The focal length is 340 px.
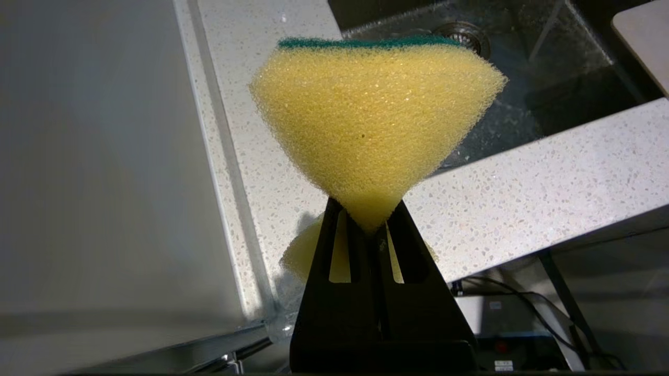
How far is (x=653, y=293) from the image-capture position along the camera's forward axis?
73.3 cm

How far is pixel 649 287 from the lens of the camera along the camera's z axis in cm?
73.7

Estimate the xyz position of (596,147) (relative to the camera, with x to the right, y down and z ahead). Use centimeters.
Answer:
(26.1, -4.5, 33.9)

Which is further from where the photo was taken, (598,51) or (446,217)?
(598,51)

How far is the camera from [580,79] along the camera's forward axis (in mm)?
602

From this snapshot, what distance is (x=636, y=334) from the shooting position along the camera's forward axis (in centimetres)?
82.7

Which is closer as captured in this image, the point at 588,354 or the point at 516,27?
the point at 516,27

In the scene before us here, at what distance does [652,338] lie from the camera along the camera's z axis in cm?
78.6

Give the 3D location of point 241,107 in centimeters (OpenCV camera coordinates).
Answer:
(-10.7, -9.5, 38.0)

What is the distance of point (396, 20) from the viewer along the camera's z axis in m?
0.673

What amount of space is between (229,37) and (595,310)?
1.133m

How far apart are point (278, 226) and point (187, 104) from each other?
0.145 m

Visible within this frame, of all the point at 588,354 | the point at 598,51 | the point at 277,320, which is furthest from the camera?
the point at 588,354

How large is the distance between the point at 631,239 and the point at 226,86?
0.872 m

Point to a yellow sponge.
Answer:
(373, 120)

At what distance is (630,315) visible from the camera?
0.823m

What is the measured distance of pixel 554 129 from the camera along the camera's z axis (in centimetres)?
57.8

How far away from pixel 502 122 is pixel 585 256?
560 millimetres
